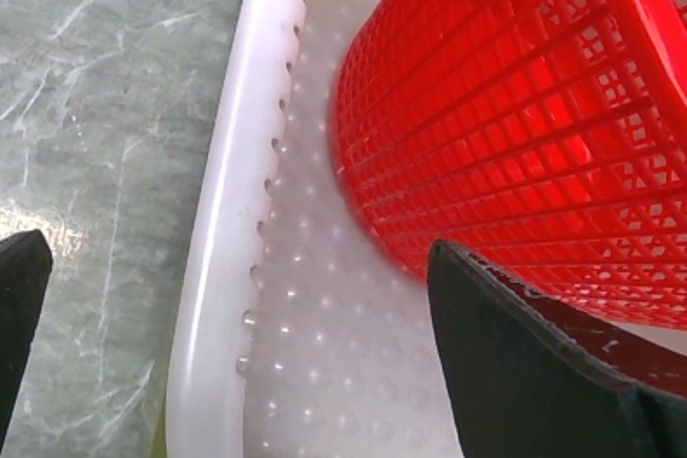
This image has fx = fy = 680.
In photo terms, if a rope tied to the red basket @ (x=578, y=84) is pulled rightwards, does the red basket @ (x=578, y=84) move away from the centre or toward the centre?
away from the centre
If the robot kept only the left half of the image, would the part of the red basket @ (x=578, y=84) still be visible?
no
